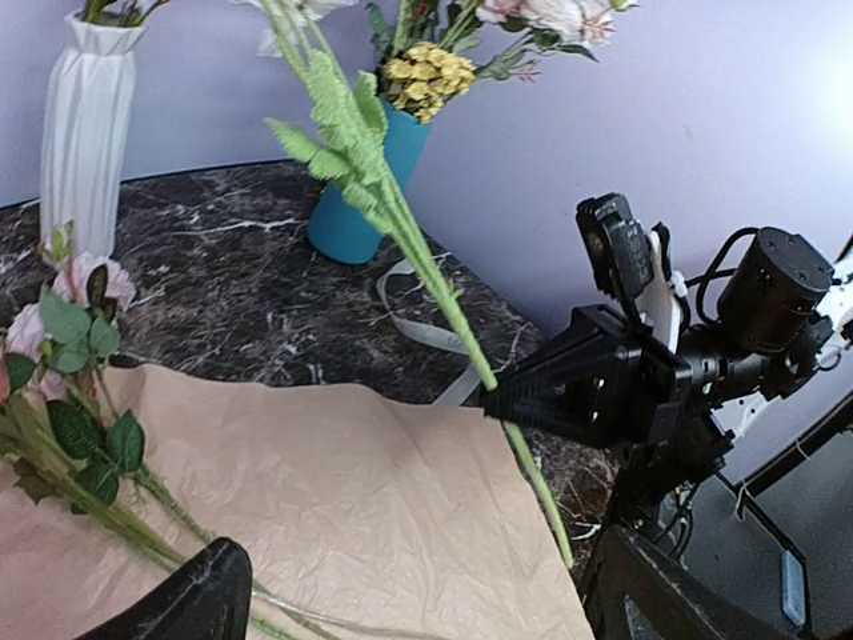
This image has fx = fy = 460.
The vase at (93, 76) would fall on which page of a book spread, right or left, if the image is printed mirrored?
right
In which direction, left or right, would the vase travel across the frame if it were brought toward the middle?
right
